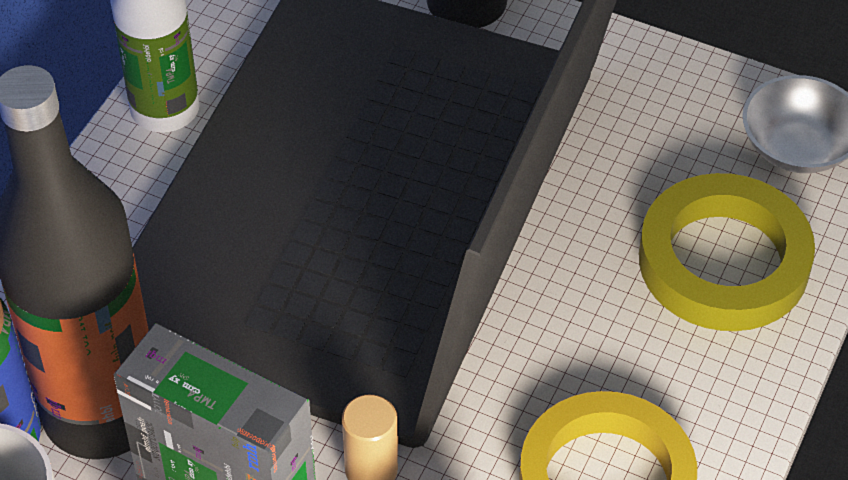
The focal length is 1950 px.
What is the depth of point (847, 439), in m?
2.167
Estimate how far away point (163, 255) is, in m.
1.290
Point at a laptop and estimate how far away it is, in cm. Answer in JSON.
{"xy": [361, 199], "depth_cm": 131.7}
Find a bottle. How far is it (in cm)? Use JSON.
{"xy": [66, 273], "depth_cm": 105.9}
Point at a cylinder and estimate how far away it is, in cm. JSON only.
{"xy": [370, 439], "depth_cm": 114.6}
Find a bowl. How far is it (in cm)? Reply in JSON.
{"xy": [798, 123], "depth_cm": 137.1}
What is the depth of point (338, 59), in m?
1.397
